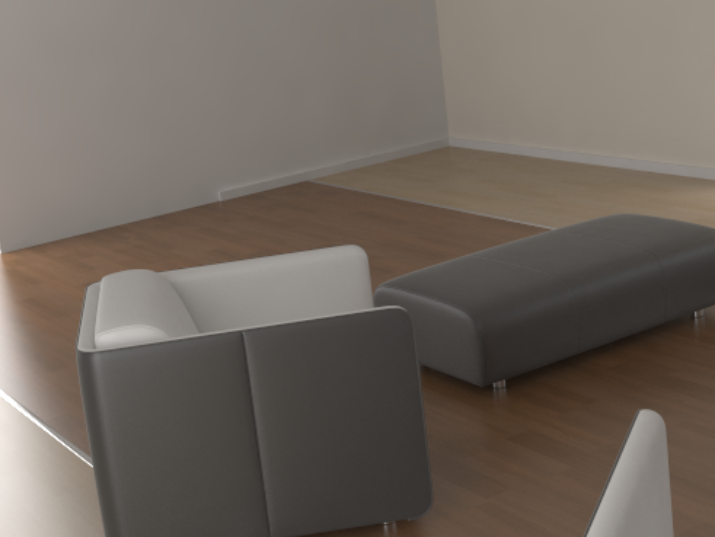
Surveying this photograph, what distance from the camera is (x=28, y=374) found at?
5355mm

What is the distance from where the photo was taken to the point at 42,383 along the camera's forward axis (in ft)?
17.2

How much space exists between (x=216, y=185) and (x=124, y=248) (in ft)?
3.72

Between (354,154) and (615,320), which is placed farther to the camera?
(354,154)

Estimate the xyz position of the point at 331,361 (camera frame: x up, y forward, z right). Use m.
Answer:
(-0.25, 3.50, -0.07)

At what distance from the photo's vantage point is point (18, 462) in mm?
4454

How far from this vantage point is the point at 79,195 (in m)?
7.81

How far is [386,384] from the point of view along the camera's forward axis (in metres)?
3.54

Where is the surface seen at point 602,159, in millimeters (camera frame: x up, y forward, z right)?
(677, 8084, 1499)

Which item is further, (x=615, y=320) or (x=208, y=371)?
(x=615, y=320)

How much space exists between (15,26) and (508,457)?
15.1 ft

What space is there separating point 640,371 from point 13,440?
2.25m

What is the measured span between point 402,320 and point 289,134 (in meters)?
5.21

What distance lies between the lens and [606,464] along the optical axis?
3.99m

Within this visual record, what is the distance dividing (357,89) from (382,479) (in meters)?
5.53

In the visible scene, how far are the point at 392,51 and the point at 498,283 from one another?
451 centimetres

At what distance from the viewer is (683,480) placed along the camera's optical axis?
3836mm

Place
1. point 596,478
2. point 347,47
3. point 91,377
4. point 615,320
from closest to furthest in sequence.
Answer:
point 91,377
point 596,478
point 615,320
point 347,47

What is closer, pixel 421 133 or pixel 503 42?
pixel 503 42

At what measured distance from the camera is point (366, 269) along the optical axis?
4.20 metres

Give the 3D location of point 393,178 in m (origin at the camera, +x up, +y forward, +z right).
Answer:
(0.59, 8.44, 0.23)

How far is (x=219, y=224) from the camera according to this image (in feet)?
25.2

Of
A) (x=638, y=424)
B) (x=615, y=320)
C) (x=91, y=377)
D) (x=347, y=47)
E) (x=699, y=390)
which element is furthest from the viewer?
(x=347, y=47)
